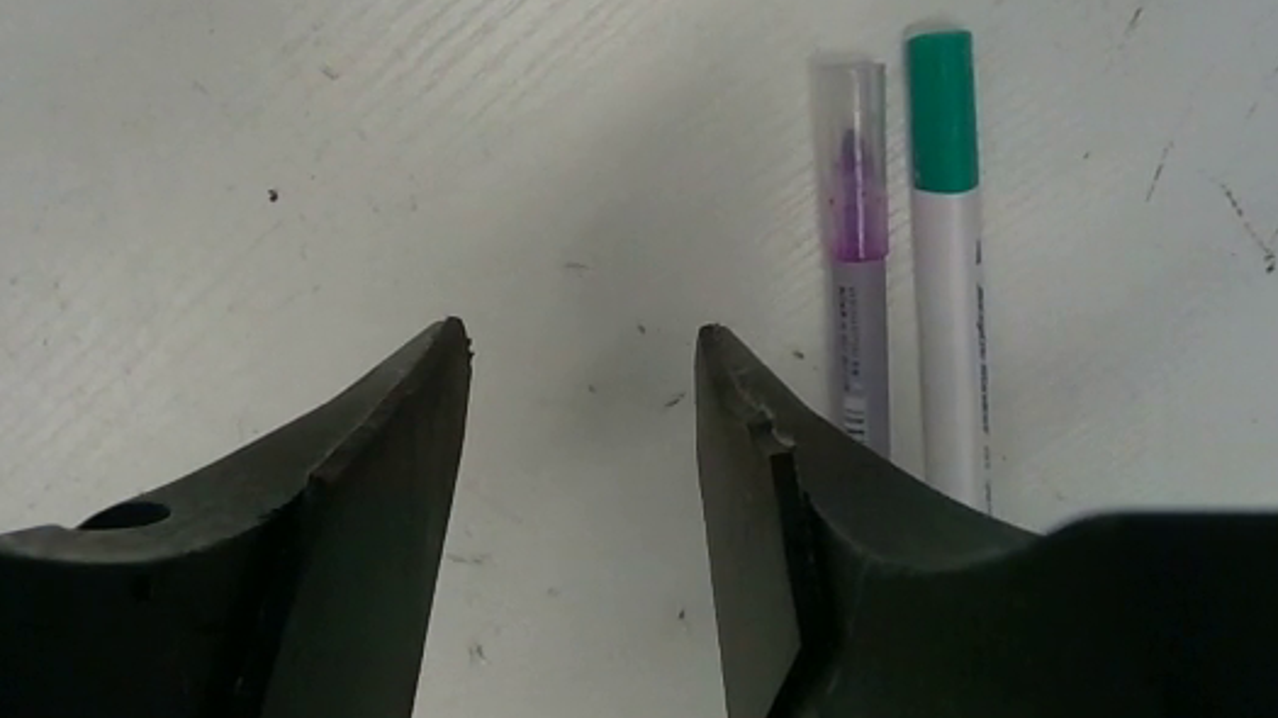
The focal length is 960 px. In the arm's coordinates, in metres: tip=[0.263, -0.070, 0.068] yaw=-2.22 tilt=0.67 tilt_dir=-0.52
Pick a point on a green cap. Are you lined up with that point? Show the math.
Green cap: pixel (940, 108)
Spot straight below the gripper: (616, 262)
Offset right in the image ≈ 0.063 m
Offset up in the image ≈ 0.035 m
Image right, in the arm's axes = (cos(yaw), sin(yaw)) = (cos(-2.22), sin(-2.22)) = (-0.605, -0.797)
Image up, in the arm's axes = (-sin(yaw), cos(yaw)) = (0.797, -0.605)
Move = offset right × image right + offset up × image up = 0.063 × (-0.605, -0.797) + 0.035 × (0.797, -0.605) = (-0.010, -0.071) m
Goal = tip + move = (0.263, -0.070) + (-0.010, -0.071) = (0.253, -0.141) m
Distance to move = √((-0.010)² + (-0.071)²) = 0.072 m
Lined up (within 0.02 m)? 0.072 ≥ 0.02, so no
